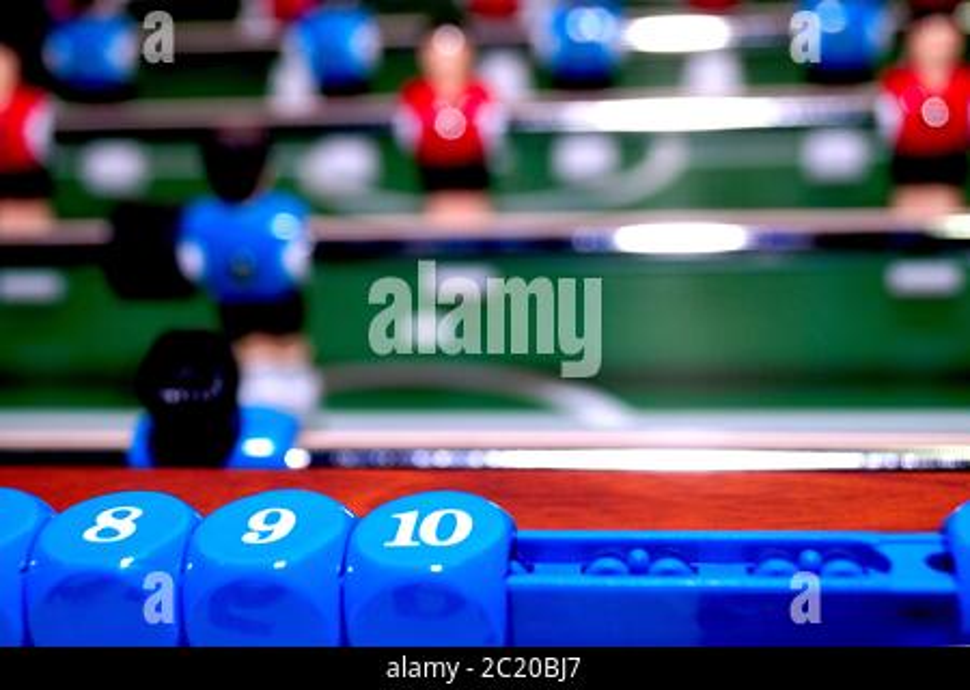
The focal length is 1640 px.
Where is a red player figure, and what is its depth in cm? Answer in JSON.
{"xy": [451, 128], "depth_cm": 71.0}
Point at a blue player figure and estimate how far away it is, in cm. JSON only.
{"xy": [253, 268], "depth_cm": 63.1}
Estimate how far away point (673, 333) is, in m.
0.740
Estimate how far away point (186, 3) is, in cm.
93.6
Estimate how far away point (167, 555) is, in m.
0.426
